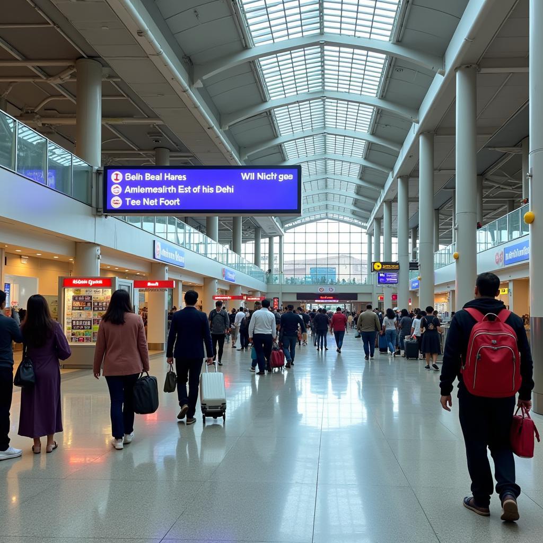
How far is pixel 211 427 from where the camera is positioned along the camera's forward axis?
7301mm

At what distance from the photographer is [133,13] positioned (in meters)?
12.1

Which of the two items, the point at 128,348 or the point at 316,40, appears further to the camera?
the point at 316,40

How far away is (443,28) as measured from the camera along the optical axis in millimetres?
17016

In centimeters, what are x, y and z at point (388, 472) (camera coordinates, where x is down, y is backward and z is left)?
(183, -527, -107)

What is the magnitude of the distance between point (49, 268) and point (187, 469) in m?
16.8

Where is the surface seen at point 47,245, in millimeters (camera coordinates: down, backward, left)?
(-635, -13977, 5424)

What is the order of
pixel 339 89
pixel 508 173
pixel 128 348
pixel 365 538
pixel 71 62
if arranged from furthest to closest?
pixel 508 173
pixel 339 89
pixel 71 62
pixel 128 348
pixel 365 538

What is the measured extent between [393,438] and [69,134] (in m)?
22.4

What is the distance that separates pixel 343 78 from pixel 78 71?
40.3 ft

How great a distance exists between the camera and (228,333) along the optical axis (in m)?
26.2

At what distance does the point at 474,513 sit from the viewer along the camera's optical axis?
416 cm

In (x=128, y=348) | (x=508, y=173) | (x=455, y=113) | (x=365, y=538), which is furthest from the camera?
(x=508, y=173)

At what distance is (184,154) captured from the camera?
1048 inches

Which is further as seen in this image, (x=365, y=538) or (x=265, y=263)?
(x=265, y=263)

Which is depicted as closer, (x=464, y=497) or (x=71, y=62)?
(x=464, y=497)

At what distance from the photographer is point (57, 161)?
13.1 m

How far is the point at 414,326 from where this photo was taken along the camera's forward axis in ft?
58.7

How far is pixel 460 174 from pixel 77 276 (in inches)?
433

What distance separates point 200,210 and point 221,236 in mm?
53539

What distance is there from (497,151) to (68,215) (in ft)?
72.5

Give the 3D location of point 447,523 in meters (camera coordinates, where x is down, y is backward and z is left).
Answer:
(1.73, -3.96, -1.21)

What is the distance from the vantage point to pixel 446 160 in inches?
1157
